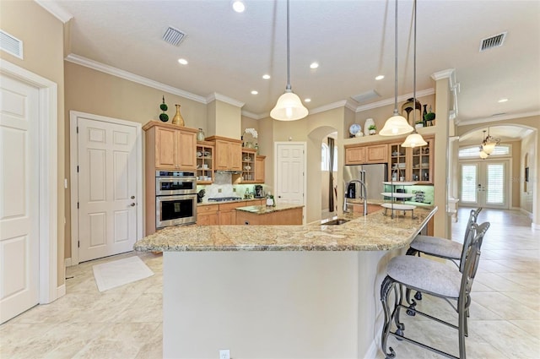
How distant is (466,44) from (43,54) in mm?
5287

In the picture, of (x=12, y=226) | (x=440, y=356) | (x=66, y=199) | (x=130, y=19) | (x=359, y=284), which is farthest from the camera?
(x=66, y=199)

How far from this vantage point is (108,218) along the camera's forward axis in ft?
12.0

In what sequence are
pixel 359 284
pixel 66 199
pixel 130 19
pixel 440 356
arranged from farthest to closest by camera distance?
pixel 66 199
pixel 130 19
pixel 440 356
pixel 359 284

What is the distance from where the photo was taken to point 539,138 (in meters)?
5.70

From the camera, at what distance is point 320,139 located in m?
6.29

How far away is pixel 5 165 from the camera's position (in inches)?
80.4

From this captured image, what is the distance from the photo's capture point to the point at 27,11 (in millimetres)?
2182

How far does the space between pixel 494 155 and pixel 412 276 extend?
467 inches

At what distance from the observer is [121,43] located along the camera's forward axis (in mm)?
3027

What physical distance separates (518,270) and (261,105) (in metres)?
5.64

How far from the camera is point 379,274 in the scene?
1713mm

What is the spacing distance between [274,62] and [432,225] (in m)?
4.04

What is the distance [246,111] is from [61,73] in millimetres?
3980

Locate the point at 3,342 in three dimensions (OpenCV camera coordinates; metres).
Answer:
(-2.22, 1.36, 1.78)

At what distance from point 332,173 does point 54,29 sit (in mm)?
8357

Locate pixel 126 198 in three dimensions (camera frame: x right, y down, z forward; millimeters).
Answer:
(-2600, 351, 3857)

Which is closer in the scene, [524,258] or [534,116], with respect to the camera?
[524,258]

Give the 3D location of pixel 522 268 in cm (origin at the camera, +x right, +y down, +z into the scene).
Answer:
(390, 137, 329)

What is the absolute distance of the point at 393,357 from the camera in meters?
1.61

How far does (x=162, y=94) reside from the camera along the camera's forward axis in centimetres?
437

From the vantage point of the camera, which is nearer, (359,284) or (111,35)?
(359,284)

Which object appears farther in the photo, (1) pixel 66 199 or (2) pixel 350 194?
(2) pixel 350 194
